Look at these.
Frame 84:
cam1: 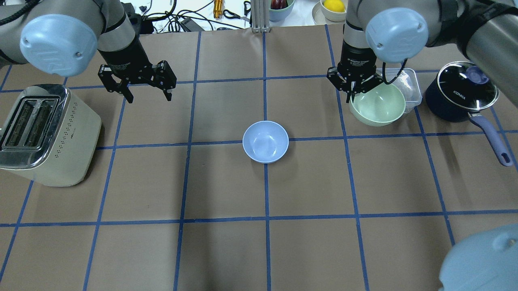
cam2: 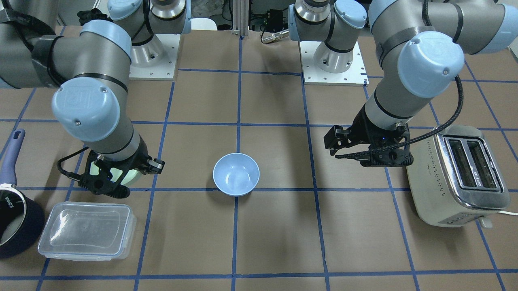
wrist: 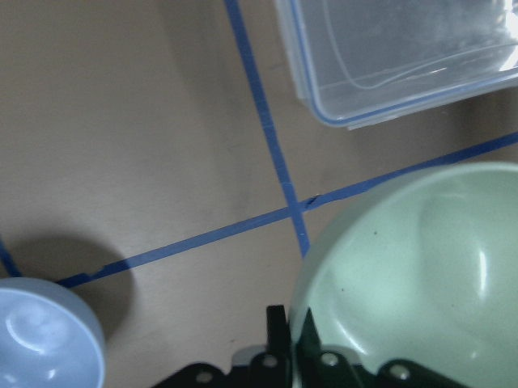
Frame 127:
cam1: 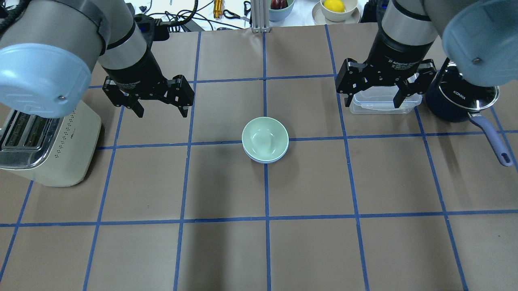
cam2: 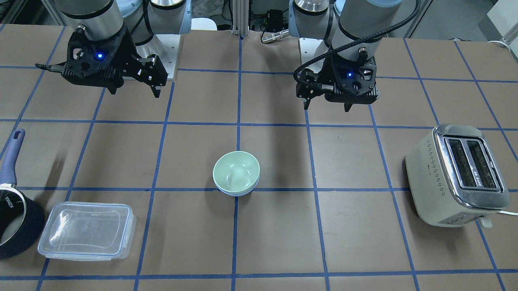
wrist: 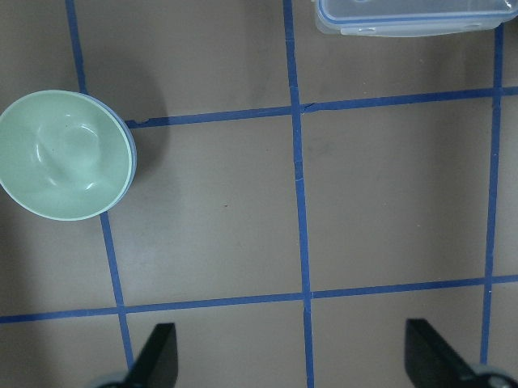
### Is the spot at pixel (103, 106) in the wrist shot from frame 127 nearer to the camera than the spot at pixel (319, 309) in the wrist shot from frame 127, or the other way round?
The closer one is the spot at pixel (103, 106) in the wrist shot from frame 127.

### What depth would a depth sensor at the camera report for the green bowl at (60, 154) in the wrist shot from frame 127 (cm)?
Its depth is about 44.0cm.

